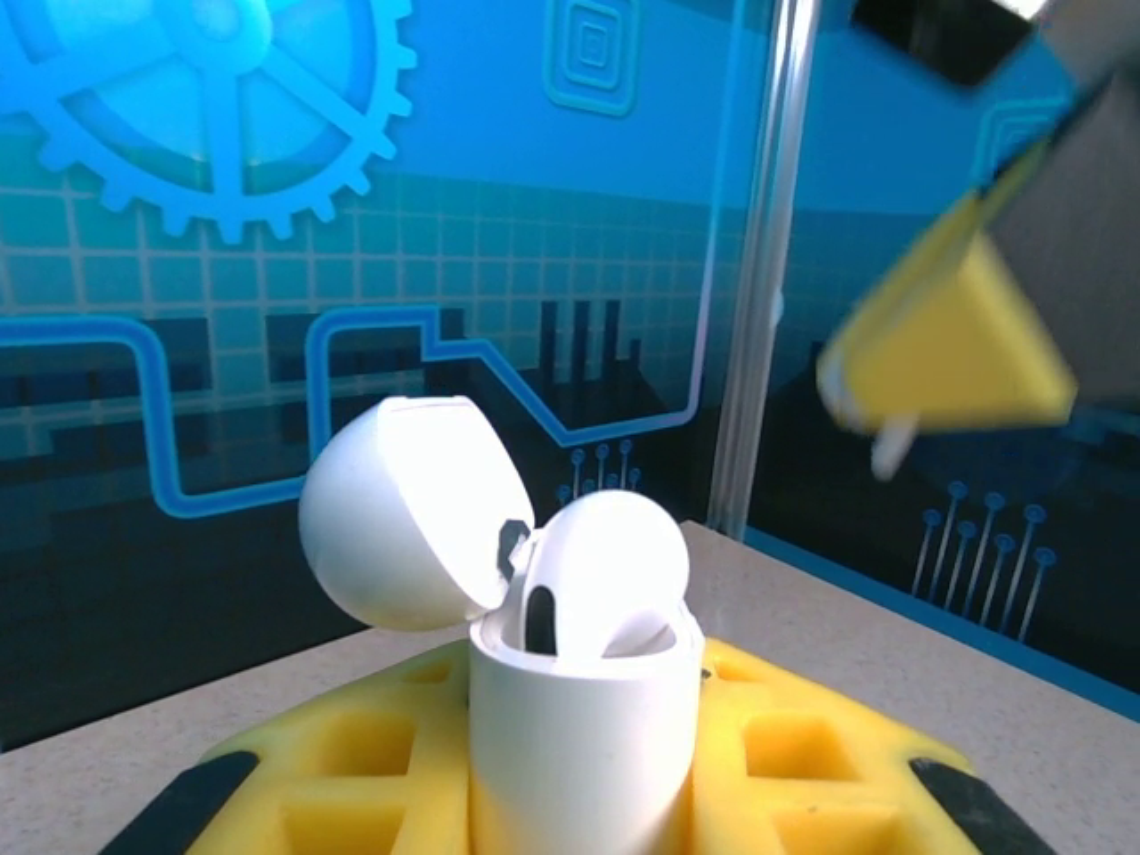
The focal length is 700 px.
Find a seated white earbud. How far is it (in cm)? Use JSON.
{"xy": [602, 583], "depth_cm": 6.1}
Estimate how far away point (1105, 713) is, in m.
0.587
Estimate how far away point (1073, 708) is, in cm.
59.0
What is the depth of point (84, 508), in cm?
47.3
